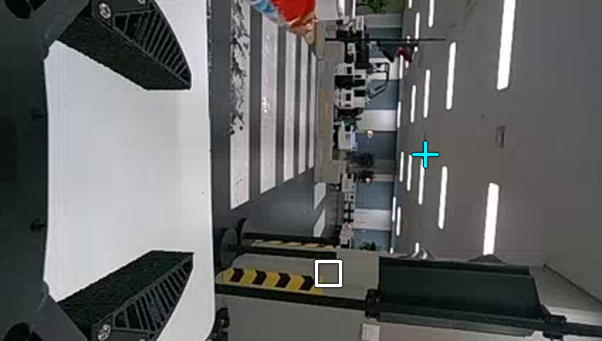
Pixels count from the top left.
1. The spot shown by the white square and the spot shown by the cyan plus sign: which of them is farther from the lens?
The spot shown by the cyan plus sign.
